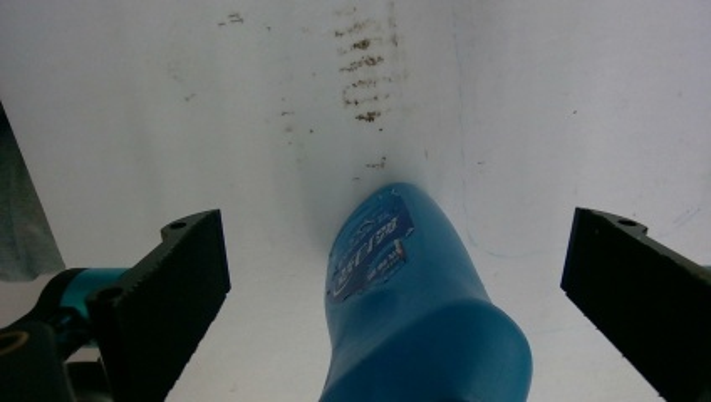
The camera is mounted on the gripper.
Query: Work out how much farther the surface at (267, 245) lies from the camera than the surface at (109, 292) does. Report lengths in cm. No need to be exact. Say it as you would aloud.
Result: twenty-one centimetres
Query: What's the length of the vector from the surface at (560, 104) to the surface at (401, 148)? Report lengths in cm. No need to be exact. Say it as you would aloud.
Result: eleven centimetres
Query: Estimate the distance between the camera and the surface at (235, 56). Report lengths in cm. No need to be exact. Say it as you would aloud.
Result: twenty-three centimetres
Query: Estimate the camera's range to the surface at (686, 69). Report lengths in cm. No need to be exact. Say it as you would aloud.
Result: twenty-four centimetres
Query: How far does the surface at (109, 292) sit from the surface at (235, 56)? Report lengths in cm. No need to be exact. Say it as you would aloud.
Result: twenty-one centimetres
